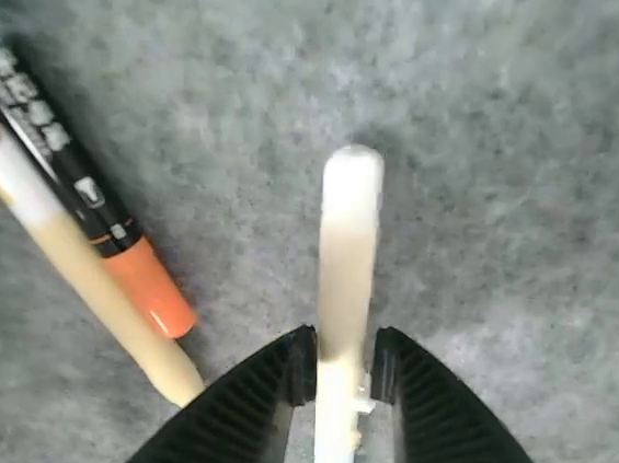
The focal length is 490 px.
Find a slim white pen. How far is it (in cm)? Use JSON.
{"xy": [348, 241], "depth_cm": 10.4}
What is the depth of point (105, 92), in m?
0.10
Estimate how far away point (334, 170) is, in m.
0.10
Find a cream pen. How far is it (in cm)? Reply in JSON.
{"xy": [77, 275], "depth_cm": 11.3}
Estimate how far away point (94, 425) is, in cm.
15.5
